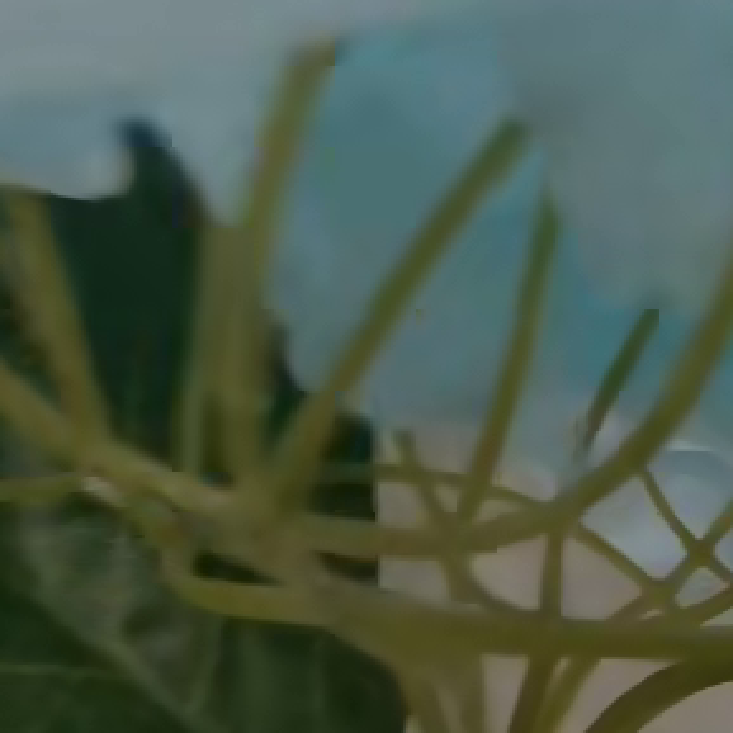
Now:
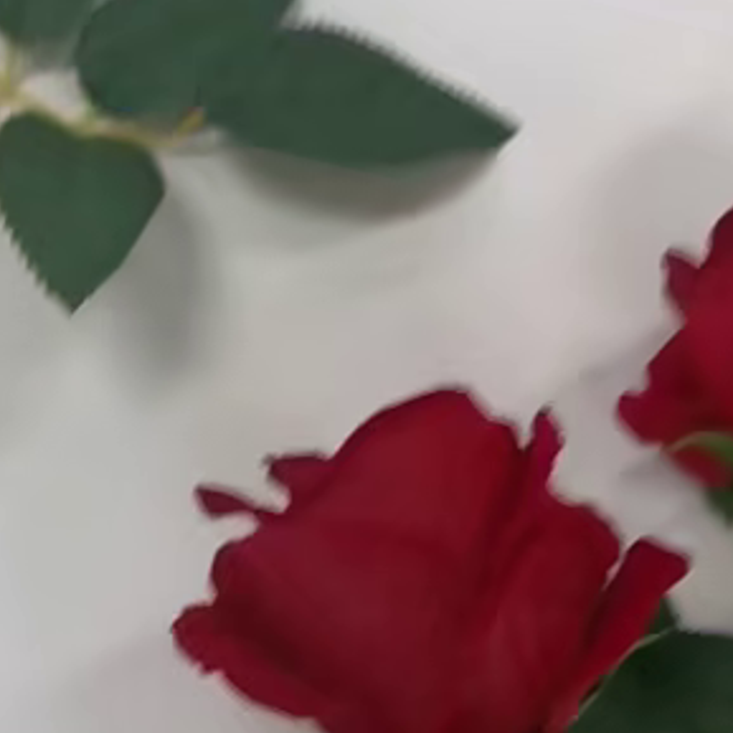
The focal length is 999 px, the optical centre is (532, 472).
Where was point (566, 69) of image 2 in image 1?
out of view
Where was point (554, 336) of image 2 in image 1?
out of view
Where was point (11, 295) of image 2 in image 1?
out of view
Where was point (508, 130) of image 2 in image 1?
out of view
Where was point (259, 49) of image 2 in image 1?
out of view
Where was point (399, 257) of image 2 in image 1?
out of view
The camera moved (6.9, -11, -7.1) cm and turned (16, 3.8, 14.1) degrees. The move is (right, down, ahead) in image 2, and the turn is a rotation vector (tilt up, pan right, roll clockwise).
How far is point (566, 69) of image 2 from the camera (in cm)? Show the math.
Same point in image 1: out of view, so can't triangulate
Depth by eye ≈ 26.5 cm
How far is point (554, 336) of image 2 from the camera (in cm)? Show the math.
Same point in image 1: out of view, so can't triangulate
Depth by eye ≈ 24.8 cm
